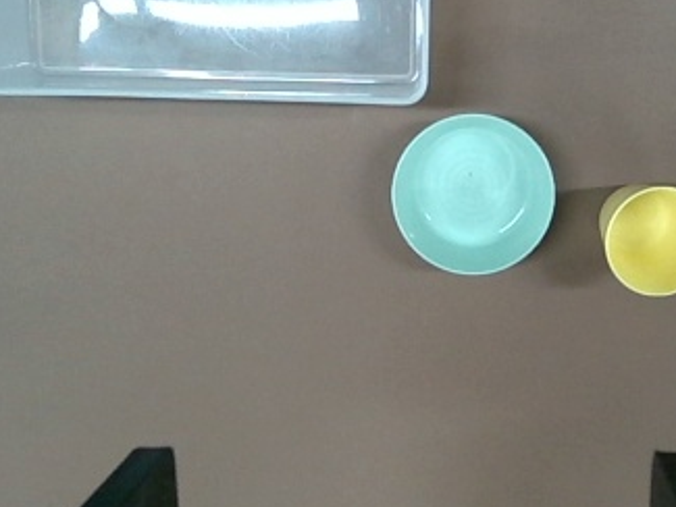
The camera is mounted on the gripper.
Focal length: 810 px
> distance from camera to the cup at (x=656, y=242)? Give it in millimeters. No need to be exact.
Around 570 mm.
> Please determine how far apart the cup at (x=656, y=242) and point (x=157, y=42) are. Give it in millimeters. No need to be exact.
Looks like 408 mm.
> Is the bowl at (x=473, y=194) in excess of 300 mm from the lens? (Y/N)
Y
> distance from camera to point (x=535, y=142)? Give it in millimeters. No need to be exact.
Estimated at 610 mm.
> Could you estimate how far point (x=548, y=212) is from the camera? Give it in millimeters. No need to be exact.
It's 589 mm away.
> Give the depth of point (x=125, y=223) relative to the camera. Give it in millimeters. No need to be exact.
I'd estimate 672 mm.
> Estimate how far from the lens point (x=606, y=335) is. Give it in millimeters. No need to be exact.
Roughly 635 mm from the viewpoint.
